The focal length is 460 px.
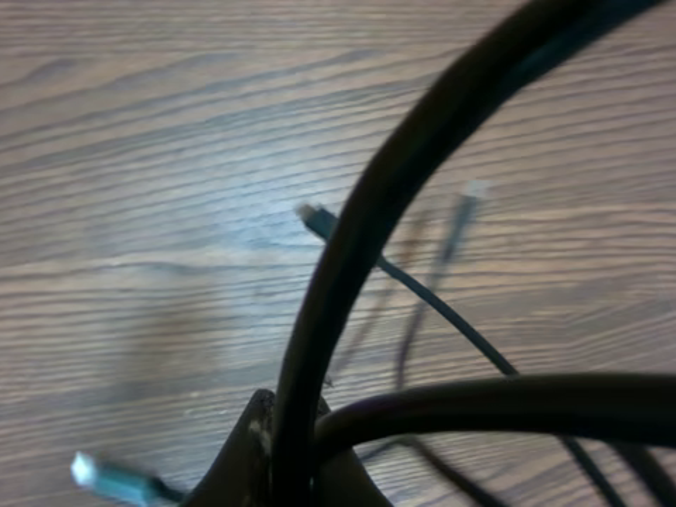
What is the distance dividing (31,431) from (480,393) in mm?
266

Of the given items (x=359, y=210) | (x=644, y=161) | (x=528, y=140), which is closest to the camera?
(x=359, y=210)

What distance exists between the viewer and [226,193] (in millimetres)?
272

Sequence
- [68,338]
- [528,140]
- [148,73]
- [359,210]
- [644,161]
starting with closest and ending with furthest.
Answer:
[359,210] → [68,338] → [148,73] → [528,140] → [644,161]

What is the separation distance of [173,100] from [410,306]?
195 millimetres

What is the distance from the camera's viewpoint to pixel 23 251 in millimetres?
238

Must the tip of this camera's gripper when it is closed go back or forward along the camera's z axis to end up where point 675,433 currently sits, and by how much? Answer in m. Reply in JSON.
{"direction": "back", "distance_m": 0.052}

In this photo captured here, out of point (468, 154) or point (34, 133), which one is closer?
point (34, 133)

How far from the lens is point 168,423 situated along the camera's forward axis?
252mm

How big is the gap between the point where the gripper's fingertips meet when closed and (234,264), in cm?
18.5

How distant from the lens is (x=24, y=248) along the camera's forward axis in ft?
0.78

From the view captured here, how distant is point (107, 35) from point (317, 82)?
5.12 inches

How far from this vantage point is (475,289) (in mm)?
312

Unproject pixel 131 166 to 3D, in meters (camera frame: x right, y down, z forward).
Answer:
(-0.121, -0.051, 0.258)

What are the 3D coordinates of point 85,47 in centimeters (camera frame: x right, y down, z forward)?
(-14.9, -12.2, 25.7)

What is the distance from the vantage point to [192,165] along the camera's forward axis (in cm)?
26.8

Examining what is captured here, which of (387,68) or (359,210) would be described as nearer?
(359,210)

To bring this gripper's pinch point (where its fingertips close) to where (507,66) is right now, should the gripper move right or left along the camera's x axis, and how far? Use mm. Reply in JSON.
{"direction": "right", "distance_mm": 27}

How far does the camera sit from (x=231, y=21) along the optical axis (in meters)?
0.28

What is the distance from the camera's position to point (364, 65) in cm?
30.4

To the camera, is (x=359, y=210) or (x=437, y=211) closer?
(x=359, y=210)

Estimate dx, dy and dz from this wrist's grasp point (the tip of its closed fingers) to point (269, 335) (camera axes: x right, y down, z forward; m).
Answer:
(-0.032, 0.016, 0.178)

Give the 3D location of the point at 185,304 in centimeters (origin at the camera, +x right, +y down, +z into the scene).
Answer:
(-8.9, 3.0, 26.0)

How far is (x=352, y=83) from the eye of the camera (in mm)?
301

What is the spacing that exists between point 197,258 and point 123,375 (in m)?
0.08

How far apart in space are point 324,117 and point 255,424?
0.25m
